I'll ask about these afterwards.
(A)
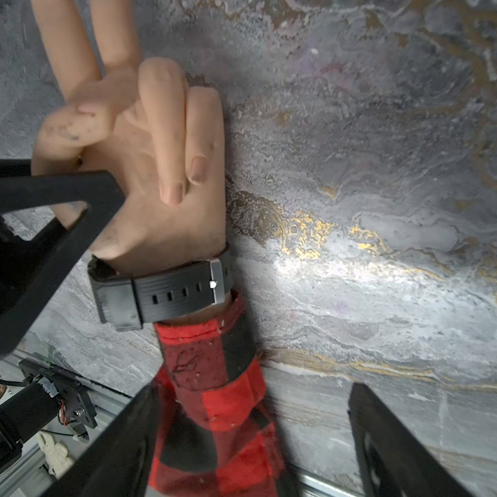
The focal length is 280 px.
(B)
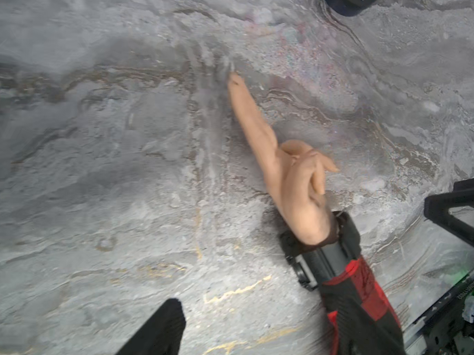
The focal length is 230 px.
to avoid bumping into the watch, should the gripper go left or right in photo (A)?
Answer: right
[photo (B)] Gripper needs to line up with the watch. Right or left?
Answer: right
